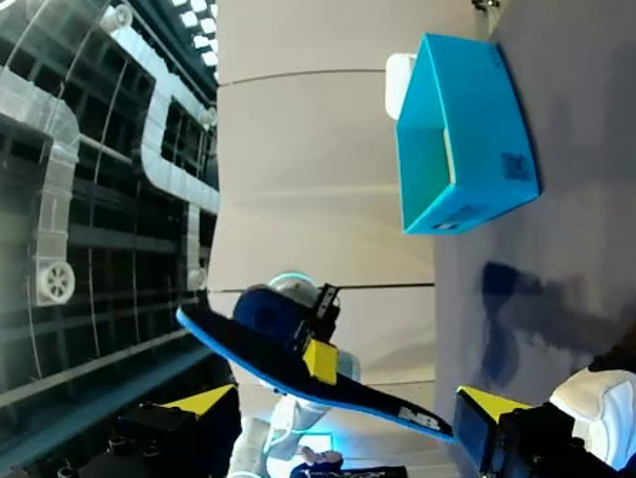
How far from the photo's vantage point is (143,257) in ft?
15.174

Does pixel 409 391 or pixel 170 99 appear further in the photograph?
pixel 170 99

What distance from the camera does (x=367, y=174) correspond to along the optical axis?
1.905 m

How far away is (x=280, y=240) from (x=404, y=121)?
49.10 inches

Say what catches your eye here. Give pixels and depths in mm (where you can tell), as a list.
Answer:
- shoebox (457, 131): 365 mm
- insole (300, 367)

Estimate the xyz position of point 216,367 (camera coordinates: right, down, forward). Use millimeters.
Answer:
(-2283, 2697, 5840)

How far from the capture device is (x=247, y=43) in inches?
66.81

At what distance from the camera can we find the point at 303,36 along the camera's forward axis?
1.664m

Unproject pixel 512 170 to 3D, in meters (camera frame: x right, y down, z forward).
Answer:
(0.267, -0.106, 0.351)

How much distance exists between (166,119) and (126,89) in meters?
1.062

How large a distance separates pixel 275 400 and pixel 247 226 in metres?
1.234

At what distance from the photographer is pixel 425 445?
5.656ft

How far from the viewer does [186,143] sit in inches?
210.99

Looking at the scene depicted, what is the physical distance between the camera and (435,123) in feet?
2.320

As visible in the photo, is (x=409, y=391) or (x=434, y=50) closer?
(x=434, y=50)

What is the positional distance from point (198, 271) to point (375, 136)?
5189 millimetres

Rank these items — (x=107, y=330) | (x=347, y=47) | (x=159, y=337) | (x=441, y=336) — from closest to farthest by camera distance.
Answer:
(x=441, y=336) → (x=347, y=47) → (x=107, y=330) → (x=159, y=337)

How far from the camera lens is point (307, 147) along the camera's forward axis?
1.900 metres
